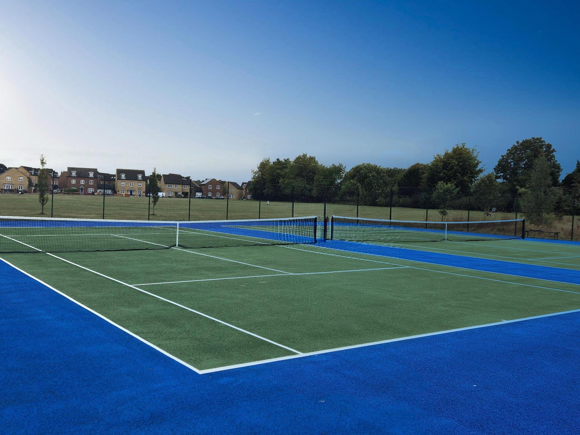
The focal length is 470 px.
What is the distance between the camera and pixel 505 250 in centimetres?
2033

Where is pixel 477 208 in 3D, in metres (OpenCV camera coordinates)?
(13.95, -0.65, 34.75)

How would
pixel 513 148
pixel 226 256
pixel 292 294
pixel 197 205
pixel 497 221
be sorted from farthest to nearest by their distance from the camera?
pixel 513 148, pixel 197 205, pixel 497 221, pixel 226 256, pixel 292 294

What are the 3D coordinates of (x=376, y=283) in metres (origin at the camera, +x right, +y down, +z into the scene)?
(1.99, 1.52, 10.85)

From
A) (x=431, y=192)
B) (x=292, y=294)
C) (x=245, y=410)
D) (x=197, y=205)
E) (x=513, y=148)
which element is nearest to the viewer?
(x=245, y=410)

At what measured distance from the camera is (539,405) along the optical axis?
4419mm

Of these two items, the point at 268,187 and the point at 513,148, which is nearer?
the point at 268,187

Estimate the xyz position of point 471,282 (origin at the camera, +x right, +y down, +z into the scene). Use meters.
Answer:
(4.40, 1.58, 11.34)

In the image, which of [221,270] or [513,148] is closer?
[221,270]

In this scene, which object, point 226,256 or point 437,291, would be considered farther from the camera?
point 226,256

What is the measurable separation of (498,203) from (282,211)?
1693 cm

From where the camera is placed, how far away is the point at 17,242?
1776cm

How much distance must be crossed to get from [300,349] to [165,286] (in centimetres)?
483

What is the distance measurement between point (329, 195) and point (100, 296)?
32.7 meters

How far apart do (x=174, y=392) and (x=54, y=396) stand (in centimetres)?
108

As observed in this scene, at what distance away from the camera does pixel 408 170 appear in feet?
223

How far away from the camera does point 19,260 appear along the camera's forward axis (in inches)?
516

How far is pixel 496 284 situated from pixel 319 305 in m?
5.19

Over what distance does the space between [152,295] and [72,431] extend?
522 cm

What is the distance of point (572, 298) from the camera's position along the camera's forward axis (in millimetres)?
9748

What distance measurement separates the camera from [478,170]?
59057 mm

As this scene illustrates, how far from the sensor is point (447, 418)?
161 inches

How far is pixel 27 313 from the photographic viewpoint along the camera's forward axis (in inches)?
292
